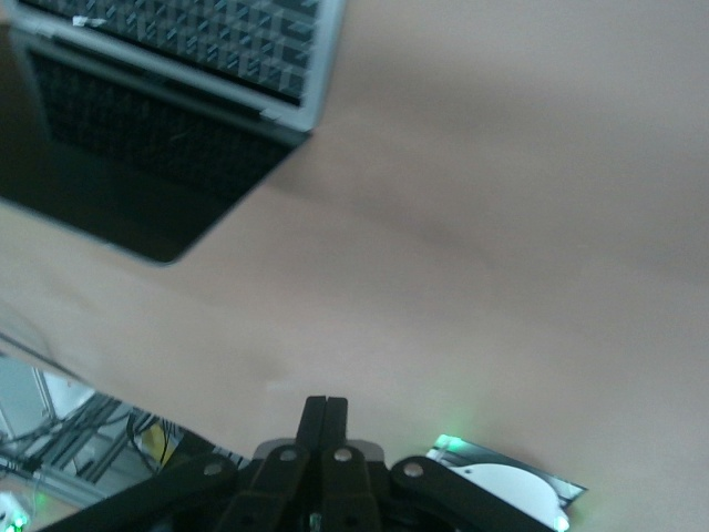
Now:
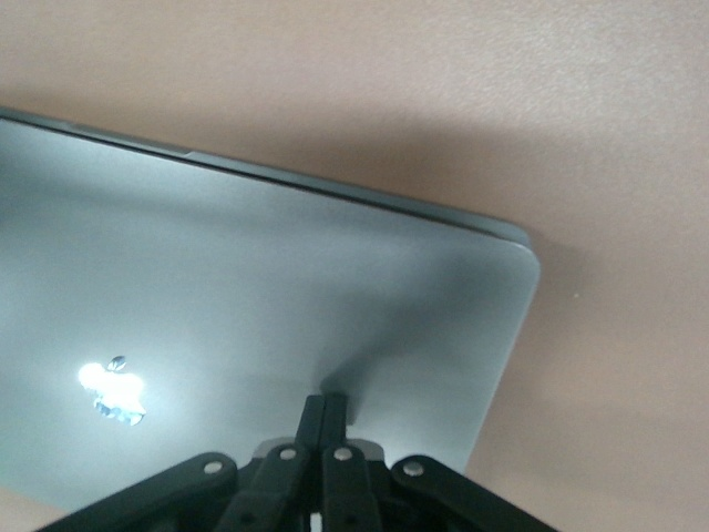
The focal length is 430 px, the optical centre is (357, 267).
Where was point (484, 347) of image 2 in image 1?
out of view
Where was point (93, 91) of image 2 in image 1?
out of view
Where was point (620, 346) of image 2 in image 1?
out of view
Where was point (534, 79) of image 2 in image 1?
out of view
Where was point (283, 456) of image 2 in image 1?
on the gripper
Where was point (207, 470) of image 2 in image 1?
on the gripper
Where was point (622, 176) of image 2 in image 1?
out of view
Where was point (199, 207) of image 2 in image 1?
out of view
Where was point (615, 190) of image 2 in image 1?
out of view
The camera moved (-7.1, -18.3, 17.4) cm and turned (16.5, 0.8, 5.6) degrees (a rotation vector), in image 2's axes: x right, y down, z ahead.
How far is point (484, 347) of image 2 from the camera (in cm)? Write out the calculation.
Match in image 1: out of view, so can't triangulate
Depth by eye ~ 14.8 cm
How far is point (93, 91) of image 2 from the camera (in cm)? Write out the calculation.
Match in image 1: out of view, so can't triangulate
Depth by eye ~ 15.9 cm
